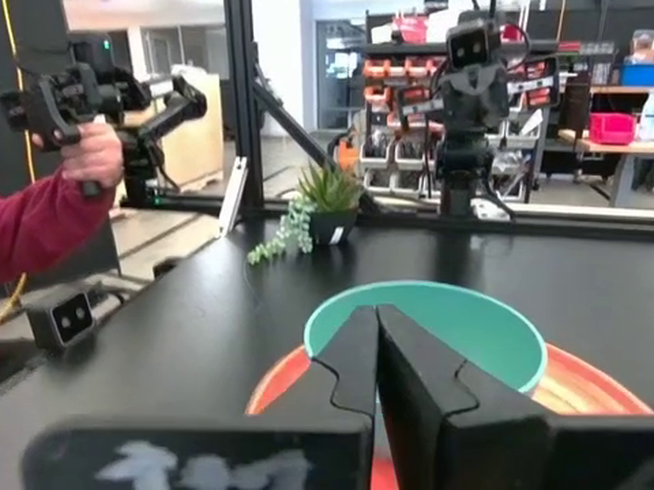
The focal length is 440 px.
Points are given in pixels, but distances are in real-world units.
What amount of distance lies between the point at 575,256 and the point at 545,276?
0.094 meters

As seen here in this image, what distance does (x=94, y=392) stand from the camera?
35.9cm

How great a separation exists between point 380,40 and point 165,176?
1.794m

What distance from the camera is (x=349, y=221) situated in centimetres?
65.6

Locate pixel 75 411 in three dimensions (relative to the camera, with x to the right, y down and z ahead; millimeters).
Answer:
(-195, 129, 339)

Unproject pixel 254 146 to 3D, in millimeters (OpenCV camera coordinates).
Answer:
(-127, -172, 769)

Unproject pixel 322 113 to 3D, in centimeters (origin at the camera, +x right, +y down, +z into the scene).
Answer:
(-5.4, -147.0, 493.7)

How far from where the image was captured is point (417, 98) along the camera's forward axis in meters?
0.551

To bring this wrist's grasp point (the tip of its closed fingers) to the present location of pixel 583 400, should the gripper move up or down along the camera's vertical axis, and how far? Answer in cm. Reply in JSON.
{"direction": "down", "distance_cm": 9.4}

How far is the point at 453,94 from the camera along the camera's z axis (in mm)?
513

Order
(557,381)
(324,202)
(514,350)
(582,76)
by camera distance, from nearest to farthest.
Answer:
(514,350)
(557,381)
(324,202)
(582,76)

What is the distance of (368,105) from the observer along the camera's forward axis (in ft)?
7.903

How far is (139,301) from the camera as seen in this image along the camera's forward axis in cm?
50.5

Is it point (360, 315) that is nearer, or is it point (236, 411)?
point (360, 315)

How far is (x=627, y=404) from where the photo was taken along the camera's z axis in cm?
29.9

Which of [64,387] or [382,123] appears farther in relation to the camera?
[382,123]

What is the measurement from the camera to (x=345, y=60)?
472.6cm

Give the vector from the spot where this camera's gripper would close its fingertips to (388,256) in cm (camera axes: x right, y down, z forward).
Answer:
(7.5, -0.3, 50.9)

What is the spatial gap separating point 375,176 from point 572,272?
6.490 ft

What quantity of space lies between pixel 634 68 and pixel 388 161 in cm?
243.4

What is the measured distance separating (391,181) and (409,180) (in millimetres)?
114

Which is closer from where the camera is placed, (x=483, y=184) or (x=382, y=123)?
(x=483, y=184)

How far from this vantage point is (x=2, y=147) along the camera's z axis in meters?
2.108

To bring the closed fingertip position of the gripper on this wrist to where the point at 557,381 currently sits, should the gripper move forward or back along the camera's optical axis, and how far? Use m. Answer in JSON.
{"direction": "forward", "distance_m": 0.226}

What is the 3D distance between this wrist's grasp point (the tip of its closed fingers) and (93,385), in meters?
0.346

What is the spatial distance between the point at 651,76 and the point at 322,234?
3914mm

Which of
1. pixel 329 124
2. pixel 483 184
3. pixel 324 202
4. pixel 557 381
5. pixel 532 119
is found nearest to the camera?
pixel 557 381
